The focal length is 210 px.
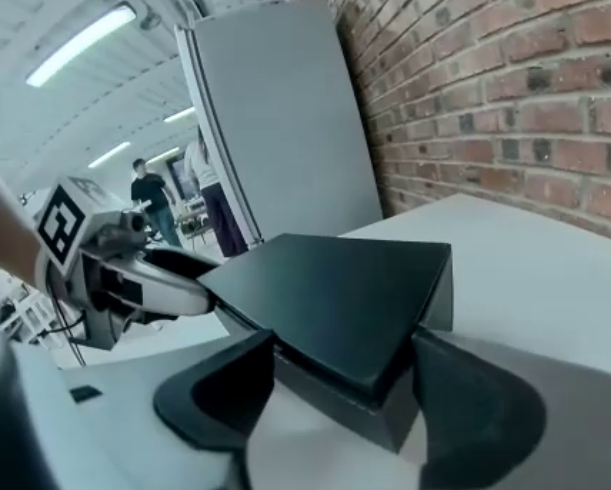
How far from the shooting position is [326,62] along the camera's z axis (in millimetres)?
610

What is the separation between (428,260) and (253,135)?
2.416 ft

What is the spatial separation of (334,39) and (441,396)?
0.95m

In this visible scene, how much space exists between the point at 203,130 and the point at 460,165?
2.563 feet

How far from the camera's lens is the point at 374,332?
0.09 m

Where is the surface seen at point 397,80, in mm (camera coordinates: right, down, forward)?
(259, -486, 494)

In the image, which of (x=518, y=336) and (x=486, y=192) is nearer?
(x=518, y=336)

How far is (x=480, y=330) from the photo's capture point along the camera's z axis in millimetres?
167

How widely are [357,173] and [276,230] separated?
0.38 m

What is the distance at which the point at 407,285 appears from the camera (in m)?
0.10

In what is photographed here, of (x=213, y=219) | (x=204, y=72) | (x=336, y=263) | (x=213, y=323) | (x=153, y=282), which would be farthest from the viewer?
(x=213, y=219)

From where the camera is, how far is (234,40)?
0.55 m

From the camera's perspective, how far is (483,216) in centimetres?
32.3

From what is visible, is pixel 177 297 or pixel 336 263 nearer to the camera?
pixel 336 263

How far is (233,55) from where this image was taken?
571 millimetres

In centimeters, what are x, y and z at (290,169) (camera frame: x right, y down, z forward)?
(-5.8, -26.9, 74.4)

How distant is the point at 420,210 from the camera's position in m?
0.44

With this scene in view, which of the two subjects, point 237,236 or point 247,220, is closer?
point 247,220

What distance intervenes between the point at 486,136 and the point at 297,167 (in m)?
0.59

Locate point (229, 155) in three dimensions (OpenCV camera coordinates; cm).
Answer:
(-27.0, -30.4, 70.0)

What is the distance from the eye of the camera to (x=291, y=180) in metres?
0.76

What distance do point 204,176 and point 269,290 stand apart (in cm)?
273.7

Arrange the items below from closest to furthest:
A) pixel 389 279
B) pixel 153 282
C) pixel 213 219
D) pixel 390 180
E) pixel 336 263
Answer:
pixel 389 279
pixel 336 263
pixel 153 282
pixel 390 180
pixel 213 219
